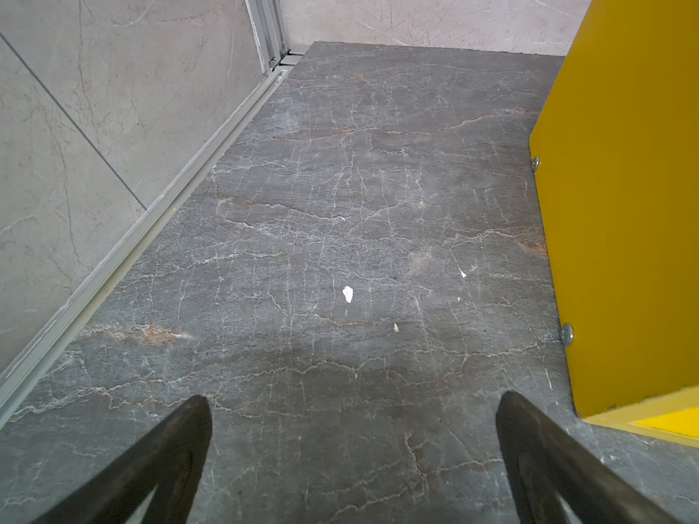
- Find the depth of pixel (620, 33). (in millimetres) Digits only.
= 137
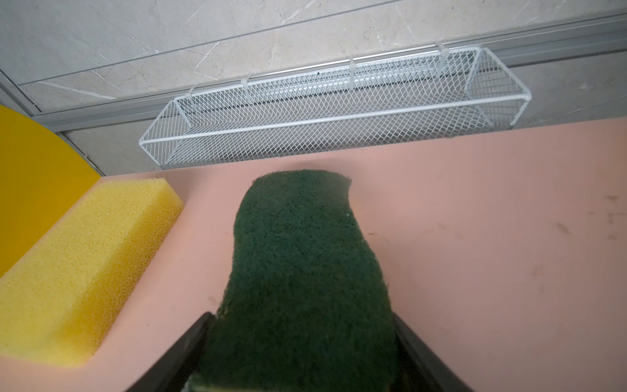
- Find the depth of pixel (548, 314). (in millimetres) Digits only.
= 95
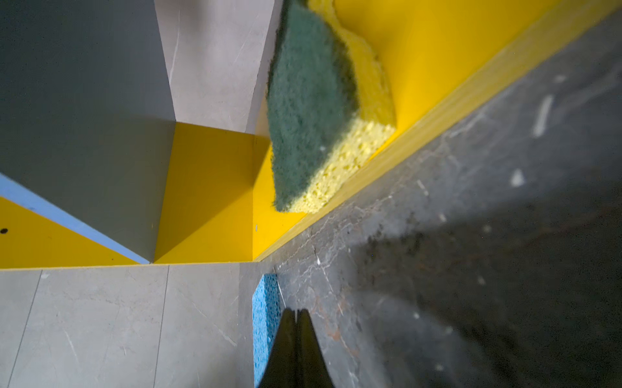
- Find the depth of pixel (230, 124). (in millimetres) Digits only.
= 651
